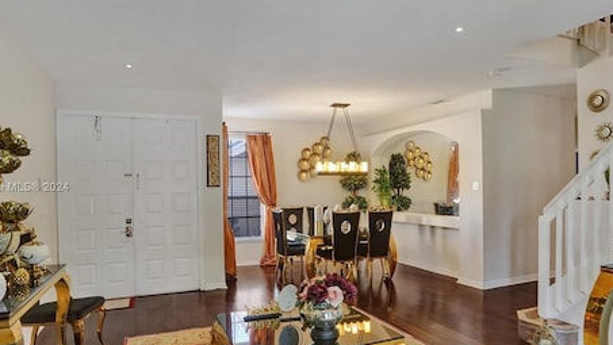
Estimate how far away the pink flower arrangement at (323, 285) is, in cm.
268.3
